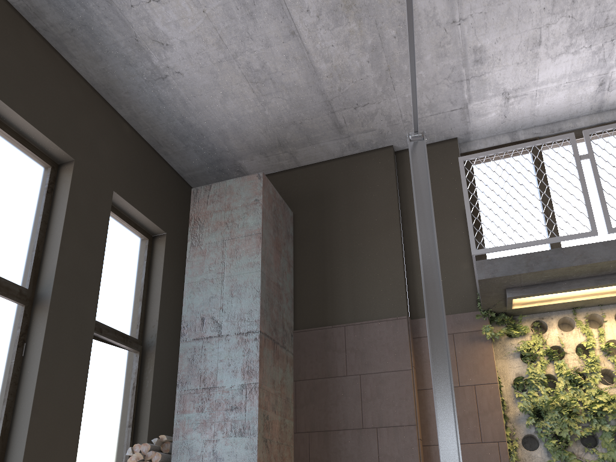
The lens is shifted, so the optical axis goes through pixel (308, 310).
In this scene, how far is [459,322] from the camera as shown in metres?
4.94

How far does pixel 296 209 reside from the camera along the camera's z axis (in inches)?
231

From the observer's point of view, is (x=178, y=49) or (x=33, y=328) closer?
(x=33, y=328)

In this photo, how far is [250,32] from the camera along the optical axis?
4.36 m

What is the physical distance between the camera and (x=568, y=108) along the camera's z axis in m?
5.25

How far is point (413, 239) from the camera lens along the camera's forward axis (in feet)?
17.7

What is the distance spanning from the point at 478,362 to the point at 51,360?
3563 millimetres

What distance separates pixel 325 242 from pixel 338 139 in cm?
111

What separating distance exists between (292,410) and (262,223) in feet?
5.90

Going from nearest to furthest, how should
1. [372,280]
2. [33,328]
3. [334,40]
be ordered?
[33,328], [334,40], [372,280]

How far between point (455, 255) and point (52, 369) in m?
3.71

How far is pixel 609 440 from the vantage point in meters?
4.30

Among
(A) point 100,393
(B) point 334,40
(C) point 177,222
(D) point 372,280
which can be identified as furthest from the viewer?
(C) point 177,222

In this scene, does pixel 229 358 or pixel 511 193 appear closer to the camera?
pixel 229 358

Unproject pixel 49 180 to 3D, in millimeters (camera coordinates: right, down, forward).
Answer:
(-2183, -1099, 4447)

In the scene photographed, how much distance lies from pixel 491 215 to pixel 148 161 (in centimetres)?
362

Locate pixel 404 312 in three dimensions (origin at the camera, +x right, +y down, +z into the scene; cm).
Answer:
(92, 2, 504)

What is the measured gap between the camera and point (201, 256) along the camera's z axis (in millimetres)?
5066

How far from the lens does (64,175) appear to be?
177 inches

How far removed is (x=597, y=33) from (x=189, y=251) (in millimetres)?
4054

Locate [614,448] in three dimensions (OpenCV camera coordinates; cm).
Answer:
(249, 112, 428)

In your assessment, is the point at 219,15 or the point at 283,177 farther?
the point at 283,177

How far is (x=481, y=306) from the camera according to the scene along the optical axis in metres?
4.67
